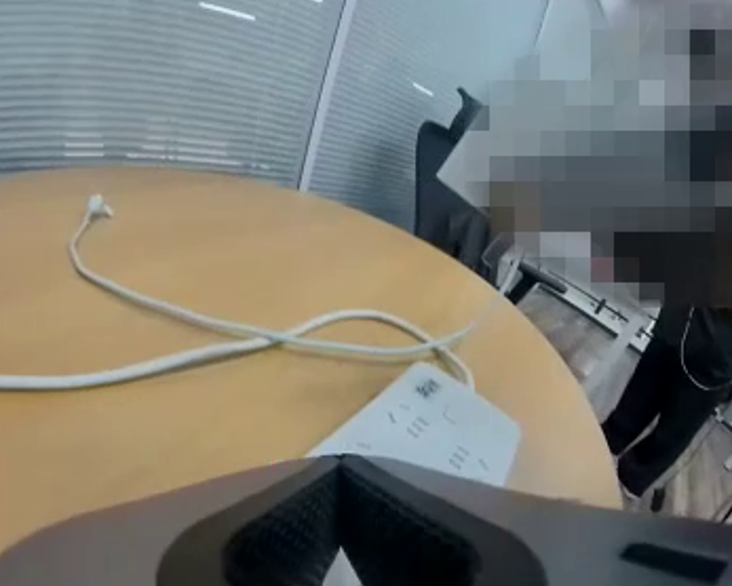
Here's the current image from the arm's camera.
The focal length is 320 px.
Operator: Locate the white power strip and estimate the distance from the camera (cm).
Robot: (431, 435), 16.9 centimetres
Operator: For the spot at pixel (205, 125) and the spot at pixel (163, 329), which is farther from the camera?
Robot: spot at pixel (205, 125)
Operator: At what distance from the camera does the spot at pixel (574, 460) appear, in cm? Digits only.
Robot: 21.8
